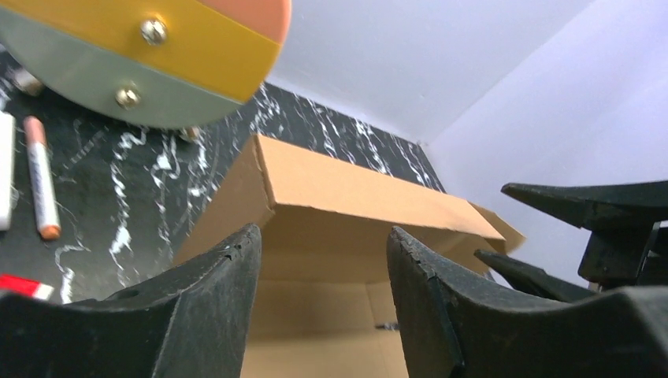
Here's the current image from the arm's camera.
Is the red-and-white marker to the gripper's left or to its right?
=> left
Question for the scene: gripper goes 2 centimetres ahead in its facing direction — is the cardboard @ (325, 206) still beyond it?
=> yes
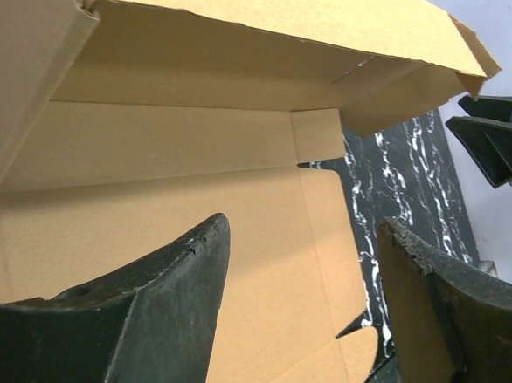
Is the box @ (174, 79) to the gripper's left or to its right?
=> left
Question for the scene: gripper goes 30 centimetres ahead in its facing direction — is the box still beyond it?
=> no
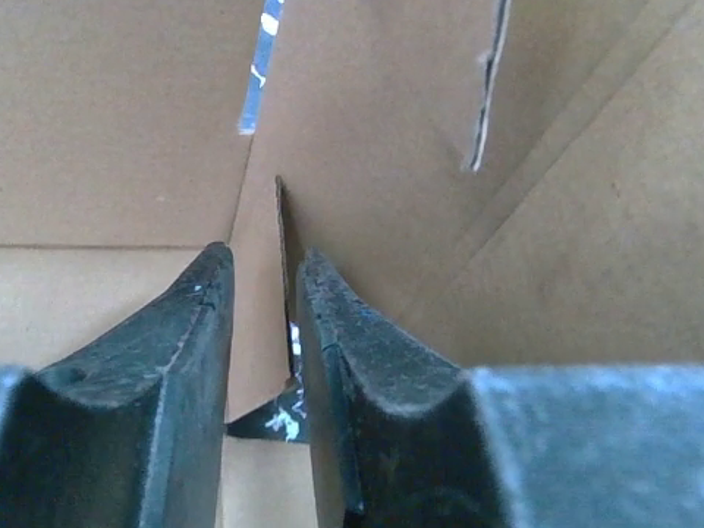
Is the box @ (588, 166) to the gripper's left or to its right?
=> right
